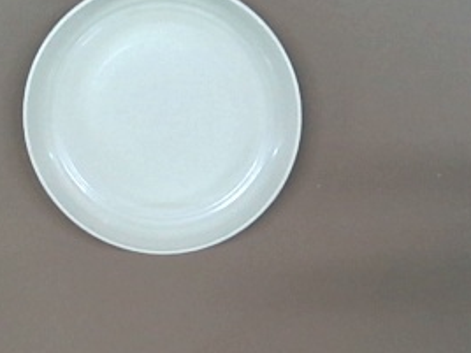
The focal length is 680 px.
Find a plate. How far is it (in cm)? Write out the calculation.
Pixel: (160, 106)
Opposite edges: (64, 18), (260, 214)
Apparent span = sqrt((260 - 64)^2 + (214 - 18)^2) = 277 px
Physical span ≈ 19.8 cm
Depth = focal length * physical span / apparent span = 680 * 19.8 / 277 = 48.6 cm
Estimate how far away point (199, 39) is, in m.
0.49
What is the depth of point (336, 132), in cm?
51.3
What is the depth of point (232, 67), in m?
0.49
